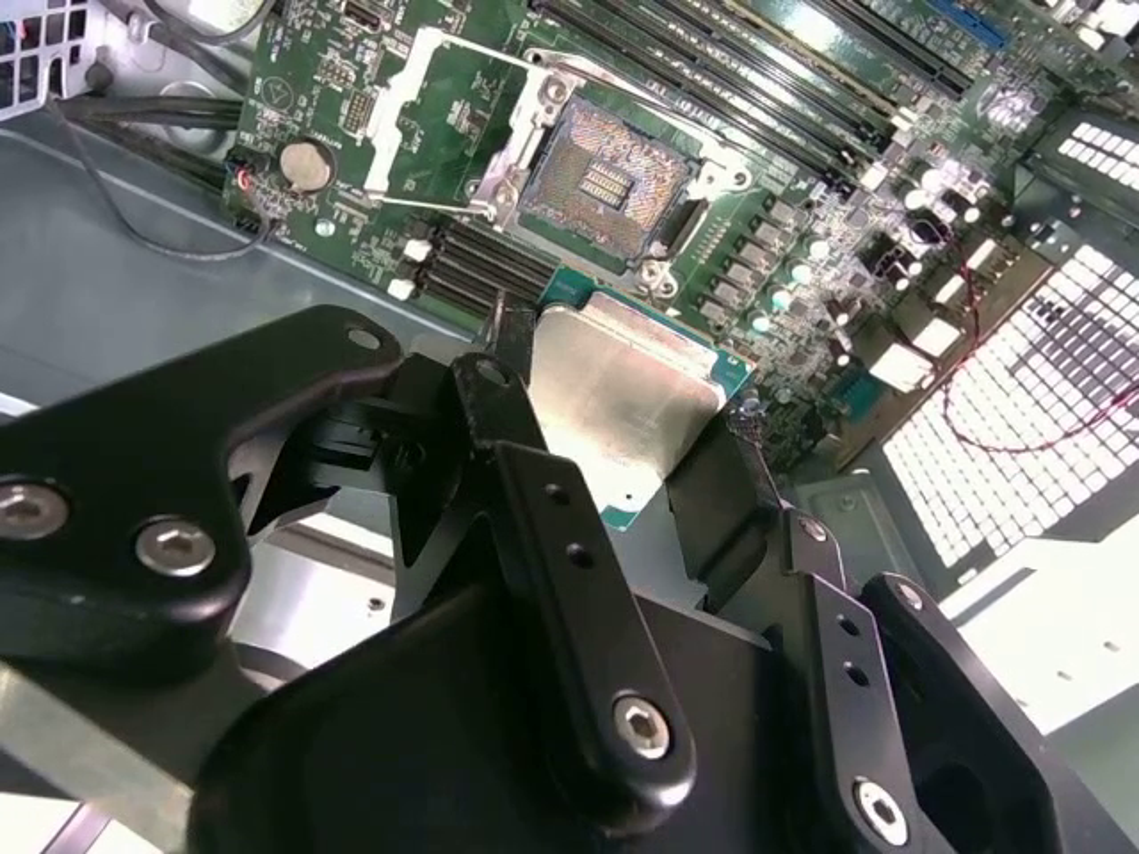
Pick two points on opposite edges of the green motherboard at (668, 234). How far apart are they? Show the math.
Actual size: about 31.1 cm
Edges: (276, 234), (1004, 234)
Apparent size = 1004 - 276 = 728 px
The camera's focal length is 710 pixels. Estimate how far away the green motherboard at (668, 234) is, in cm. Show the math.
Distance from the camera = focal length * actual size / apparent size = 710 * 31.1 / 728 = 30.3 cm
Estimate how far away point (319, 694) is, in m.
0.06
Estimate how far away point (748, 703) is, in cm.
8.4
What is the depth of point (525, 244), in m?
0.31
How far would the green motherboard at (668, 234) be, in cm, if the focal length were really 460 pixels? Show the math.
Distance from the camera = focal length * actual size / apparent size = 460 * 31.1 / 728 = 19.7 cm
